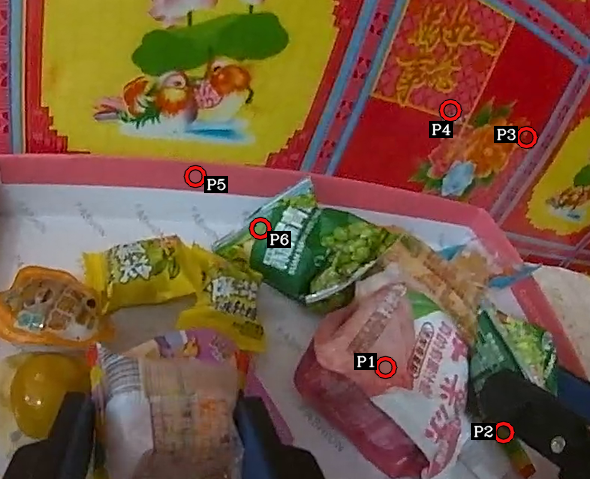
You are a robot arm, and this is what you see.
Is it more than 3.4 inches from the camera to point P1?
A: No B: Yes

B

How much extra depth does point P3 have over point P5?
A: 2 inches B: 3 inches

A

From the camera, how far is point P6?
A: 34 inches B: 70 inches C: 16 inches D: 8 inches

D

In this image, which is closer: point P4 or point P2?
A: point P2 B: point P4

A

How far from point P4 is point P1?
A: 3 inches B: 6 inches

B

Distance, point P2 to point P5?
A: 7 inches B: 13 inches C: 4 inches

A

